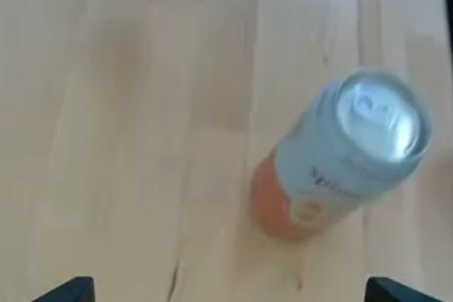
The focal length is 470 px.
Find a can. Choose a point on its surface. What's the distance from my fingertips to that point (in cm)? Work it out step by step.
Where the fingertips would meet: pixel (228, 296), depth ≈ 11.0 cm
Can: pixel (351, 149), depth ≈ 22.9 cm
Ahead = object depth - fingertip depth = 22.9 - 11.0 = 11.9 cm
Right of the fingertips ≈ 7.2 cm
Down from the fingertips ≈ -5.1 cm
Straight-line distance = √(ahead² + right² + down²) = √(11.9² + 7.2² + (-5.1)²) = 14.8 cm
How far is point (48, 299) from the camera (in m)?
0.092
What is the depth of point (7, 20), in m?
0.354
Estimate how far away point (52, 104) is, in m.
0.338
